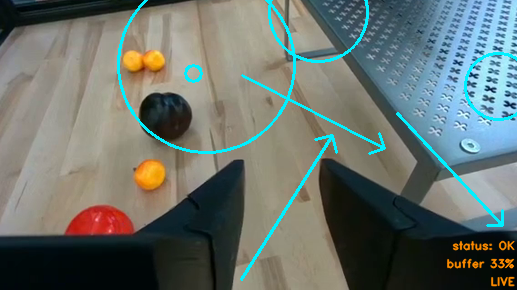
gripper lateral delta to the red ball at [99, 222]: 6 inches to the left
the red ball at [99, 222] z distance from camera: 10 inches
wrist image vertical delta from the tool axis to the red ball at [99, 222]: 4 inches down
